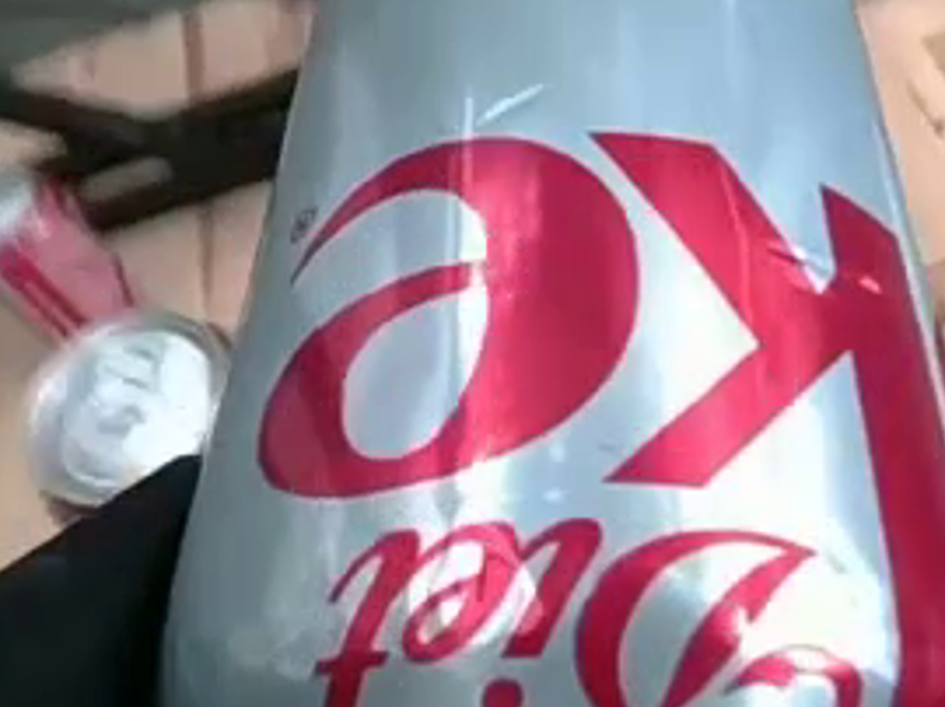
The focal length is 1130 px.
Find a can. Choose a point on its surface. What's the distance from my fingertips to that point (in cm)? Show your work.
Where the fingertips would meet: at (590, 499), depth ≈ 10.9 cm
Can: at (600, 344), depth ≈ 7.4 cm
Ahead = object depth − fingertip depth = 7.4 − 10.9 = -3.5 cm
Right of the fingertips ≈ -0.3 cm
Down from the fingertips ≈ -1.6 cm
Distance = √(ahead² + right² + down²) = √((-3.5)² + (-0.3)² + (-1.6)²) = 3.9 cm
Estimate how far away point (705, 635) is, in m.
0.064
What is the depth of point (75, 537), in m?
0.084
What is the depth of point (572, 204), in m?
0.080
